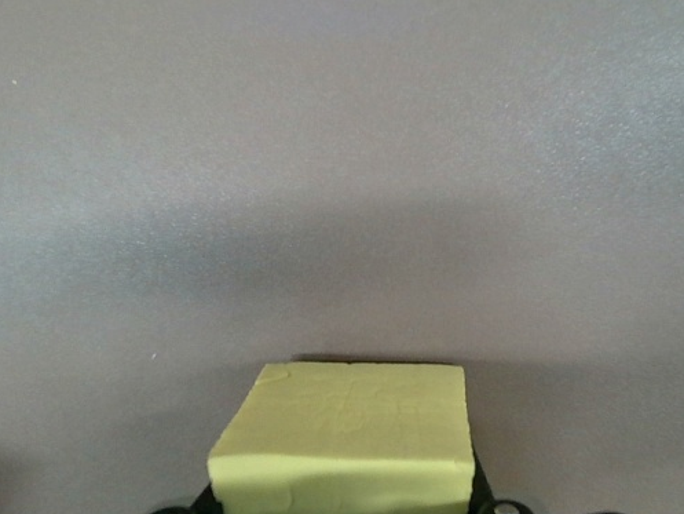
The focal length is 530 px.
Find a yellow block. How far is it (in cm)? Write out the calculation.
Position in the image: (340, 469)
Edge pixels: (211, 478), (471, 478)
Size in the image = 471 - 211 = 260 px
Real size: about 5.7 cm
Distance = focal length * real size / size in the image = 530 * 5.7 / 260 = 11.6 cm
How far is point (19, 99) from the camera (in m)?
0.181
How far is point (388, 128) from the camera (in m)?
0.167
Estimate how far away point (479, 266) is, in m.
0.170
